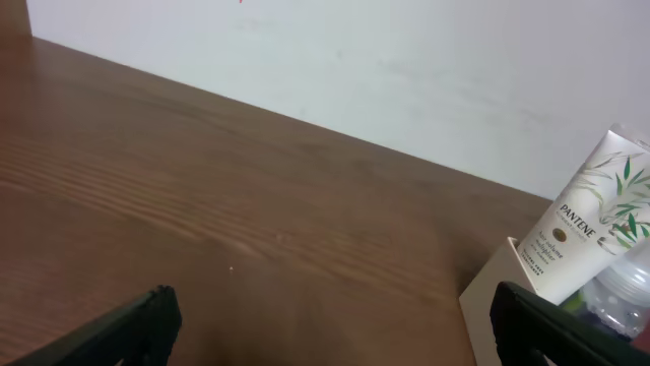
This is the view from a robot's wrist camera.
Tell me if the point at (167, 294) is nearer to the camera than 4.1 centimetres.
no

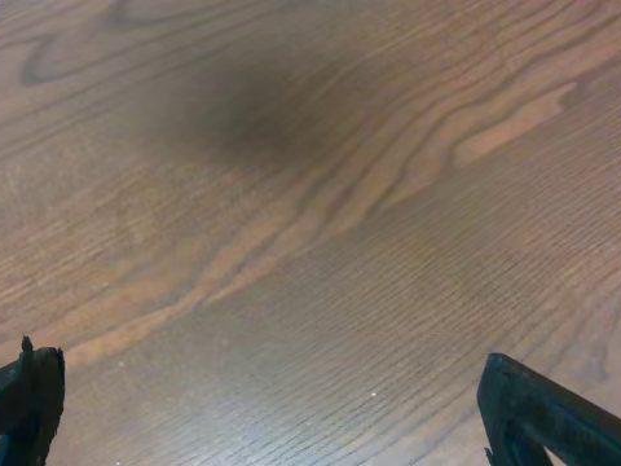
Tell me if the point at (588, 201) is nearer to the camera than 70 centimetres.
yes

